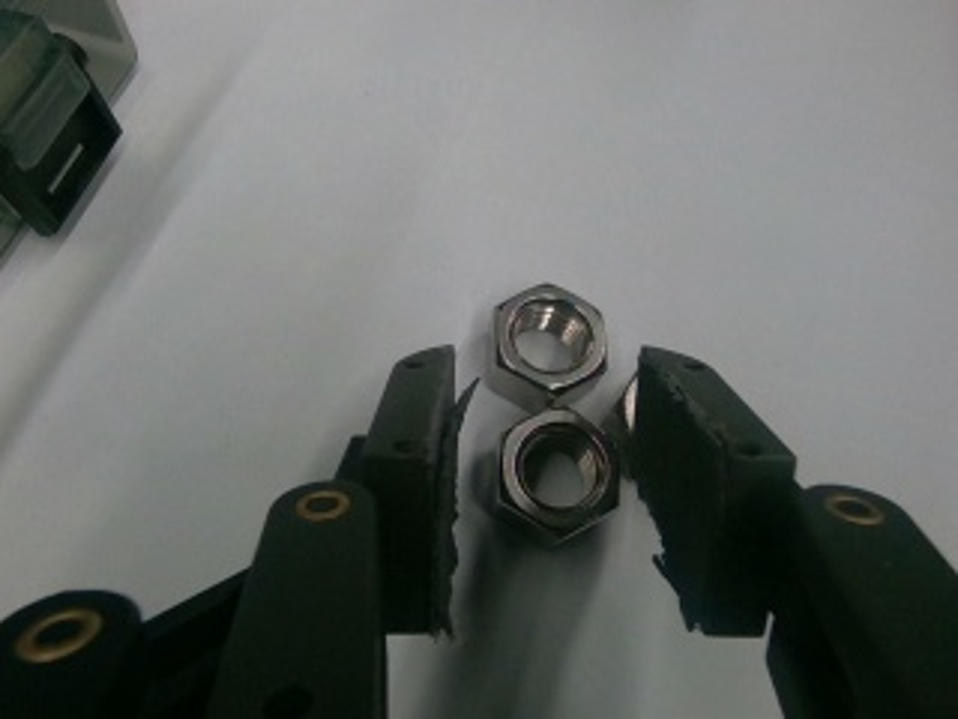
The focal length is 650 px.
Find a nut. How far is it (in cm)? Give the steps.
Pixel: (540, 381)
Edges: (494, 340), (607, 356)
Size in pixels = sqrt((607 - 494)^2 + (356 - 340)^2) = 114 px
Physical size: about 1.8 cm
Distance = focal length * physical size / size in pixels = 650 * 1.8 / 114 = 10.3 cm
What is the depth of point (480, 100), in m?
0.156
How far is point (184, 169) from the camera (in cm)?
13.8
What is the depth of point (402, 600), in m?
0.075
